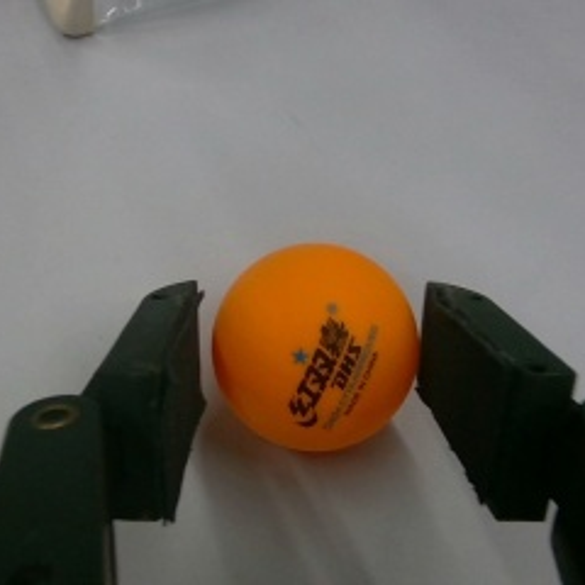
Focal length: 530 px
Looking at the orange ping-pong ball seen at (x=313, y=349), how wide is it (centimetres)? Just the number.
3.4
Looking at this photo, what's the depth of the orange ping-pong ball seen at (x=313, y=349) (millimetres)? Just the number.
81
